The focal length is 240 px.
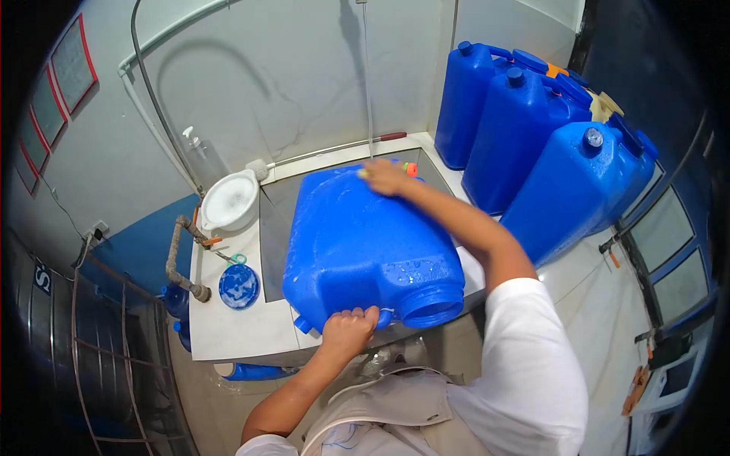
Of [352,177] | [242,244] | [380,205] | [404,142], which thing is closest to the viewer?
[380,205]

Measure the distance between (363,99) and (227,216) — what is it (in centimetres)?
56.5

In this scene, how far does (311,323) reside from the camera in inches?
15.41

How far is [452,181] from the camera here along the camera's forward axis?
28.50 inches

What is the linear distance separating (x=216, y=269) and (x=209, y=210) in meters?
0.187

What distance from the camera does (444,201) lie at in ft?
1.154

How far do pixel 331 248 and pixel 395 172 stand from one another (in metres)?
0.192

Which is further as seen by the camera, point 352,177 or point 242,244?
point 242,244

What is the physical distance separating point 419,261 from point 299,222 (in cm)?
25.6

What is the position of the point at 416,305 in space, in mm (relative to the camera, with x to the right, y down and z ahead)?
(77, 128, 366)

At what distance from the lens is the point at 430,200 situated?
369mm

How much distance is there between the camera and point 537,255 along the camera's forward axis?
0.444 m

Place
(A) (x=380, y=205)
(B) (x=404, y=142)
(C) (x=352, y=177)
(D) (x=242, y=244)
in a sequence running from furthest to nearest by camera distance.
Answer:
(B) (x=404, y=142)
(D) (x=242, y=244)
(C) (x=352, y=177)
(A) (x=380, y=205)

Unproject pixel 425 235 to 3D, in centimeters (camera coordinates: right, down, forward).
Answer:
(9.7, 1.4, 39.5)

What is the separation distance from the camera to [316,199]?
0.508 meters

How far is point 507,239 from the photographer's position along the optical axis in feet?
0.844

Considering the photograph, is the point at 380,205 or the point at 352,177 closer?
the point at 380,205

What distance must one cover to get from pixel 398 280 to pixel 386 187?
181 mm

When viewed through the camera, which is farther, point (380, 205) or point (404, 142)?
point (404, 142)

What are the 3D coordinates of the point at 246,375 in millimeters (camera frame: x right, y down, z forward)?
(-602, 725, 865)

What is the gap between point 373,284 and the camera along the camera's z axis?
380mm

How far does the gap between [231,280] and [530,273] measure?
64.0 cm

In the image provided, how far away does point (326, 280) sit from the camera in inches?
14.77
